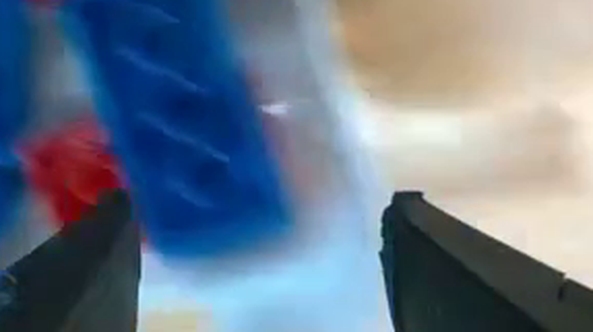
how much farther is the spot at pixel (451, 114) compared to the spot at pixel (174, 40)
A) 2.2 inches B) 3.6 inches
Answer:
A
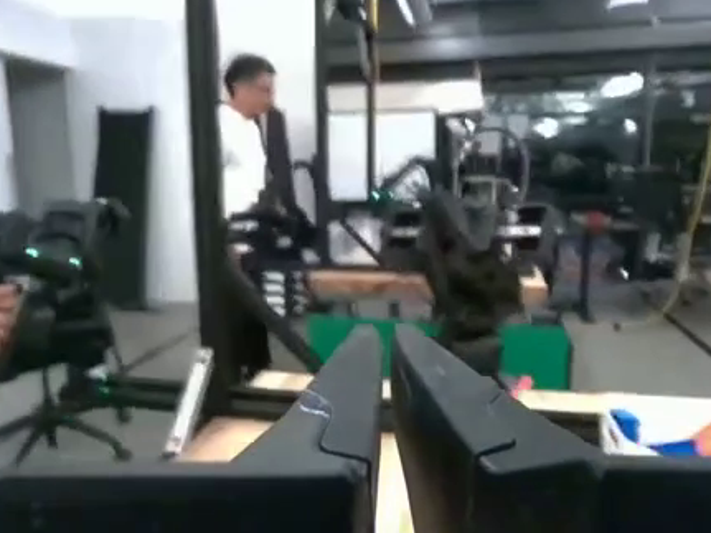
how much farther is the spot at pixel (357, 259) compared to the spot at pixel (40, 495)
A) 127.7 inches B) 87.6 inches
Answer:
B
